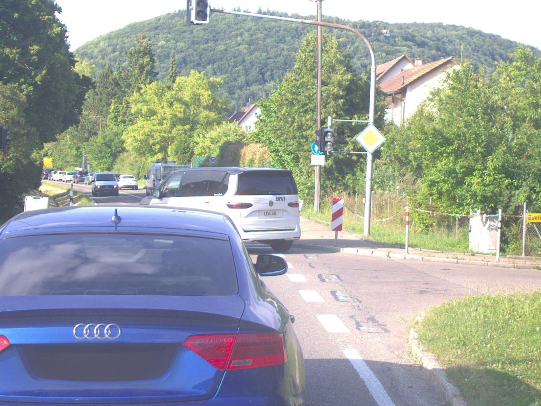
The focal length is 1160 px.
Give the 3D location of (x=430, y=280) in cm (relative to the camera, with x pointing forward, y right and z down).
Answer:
(1953, 269, 131)

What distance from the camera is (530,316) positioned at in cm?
1283

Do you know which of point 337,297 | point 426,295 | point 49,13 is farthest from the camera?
point 49,13

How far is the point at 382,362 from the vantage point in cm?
1006

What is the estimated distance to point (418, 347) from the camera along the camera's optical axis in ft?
35.4

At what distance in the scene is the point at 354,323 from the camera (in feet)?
42.0

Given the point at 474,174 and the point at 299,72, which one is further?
the point at 299,72

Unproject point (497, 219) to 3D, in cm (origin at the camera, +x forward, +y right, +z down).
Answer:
(2791, 546, 40)

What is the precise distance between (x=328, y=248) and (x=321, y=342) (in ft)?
50.5

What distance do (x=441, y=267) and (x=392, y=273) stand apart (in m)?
3.07

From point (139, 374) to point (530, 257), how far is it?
23.2 meters

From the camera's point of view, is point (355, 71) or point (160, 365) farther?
point (355, 71)

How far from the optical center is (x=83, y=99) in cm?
7370

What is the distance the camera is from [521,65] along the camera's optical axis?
28752 millimetres

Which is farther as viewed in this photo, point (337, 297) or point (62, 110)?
point (62, 110)

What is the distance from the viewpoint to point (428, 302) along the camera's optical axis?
612 inches

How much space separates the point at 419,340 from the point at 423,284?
794 centimetres

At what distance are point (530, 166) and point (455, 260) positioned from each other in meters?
4.23

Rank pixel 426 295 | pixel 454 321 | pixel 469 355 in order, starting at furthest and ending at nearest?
1. pixel 426 295
2. pixel 454 321
3. pixel 469 355

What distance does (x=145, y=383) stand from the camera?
15.2 ft

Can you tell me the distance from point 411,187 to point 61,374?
125 ft

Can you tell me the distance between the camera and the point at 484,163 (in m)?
27.6

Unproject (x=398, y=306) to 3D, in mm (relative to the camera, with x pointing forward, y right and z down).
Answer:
(14919, 1646, 1317)
